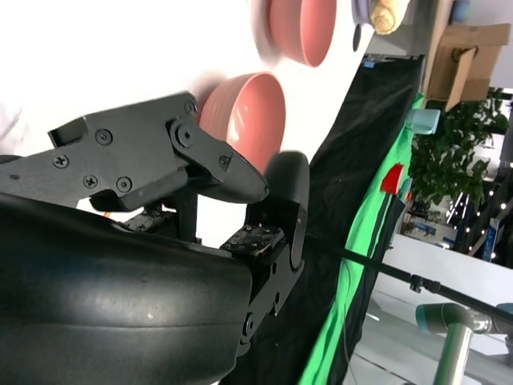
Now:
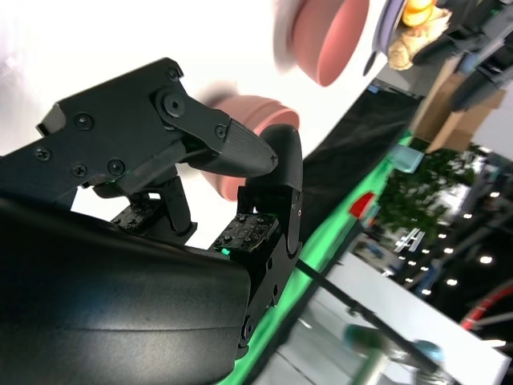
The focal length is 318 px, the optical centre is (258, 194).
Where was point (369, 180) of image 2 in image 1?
[393, 153]
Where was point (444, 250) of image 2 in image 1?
[500, 207]
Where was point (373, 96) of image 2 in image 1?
[371, 71]
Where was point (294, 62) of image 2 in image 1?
[280, 52]
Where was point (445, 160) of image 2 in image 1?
[469, 115]
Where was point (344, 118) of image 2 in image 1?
[349, 100]
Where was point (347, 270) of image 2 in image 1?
[400, 251]
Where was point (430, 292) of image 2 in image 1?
[495, 254]
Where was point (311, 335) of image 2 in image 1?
[384, 328]
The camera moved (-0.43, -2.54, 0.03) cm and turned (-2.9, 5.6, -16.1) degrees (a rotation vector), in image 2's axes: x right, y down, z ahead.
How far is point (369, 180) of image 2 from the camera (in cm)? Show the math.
In image 1: (393, 153)
Lens distortion: small
Without the rotation = (393, 153) rotated by (2.9, -5.6, 16.1) degrees = (367, 172)
Shift in y = 172 - 180 = -8 px, too small to triangulate
Estimated depth: about 94.8 cm
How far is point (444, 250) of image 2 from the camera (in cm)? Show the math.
In image 1: (500, 207)
Lens distortion: small
Without the rotation = (500, 207) rotated by (2.9, -5.6, 16.1) degrees = (444, 249)
Shift in y = 249 - 250 = -1 px, too small to triangulate
Estimated depth: about 457.1 cm
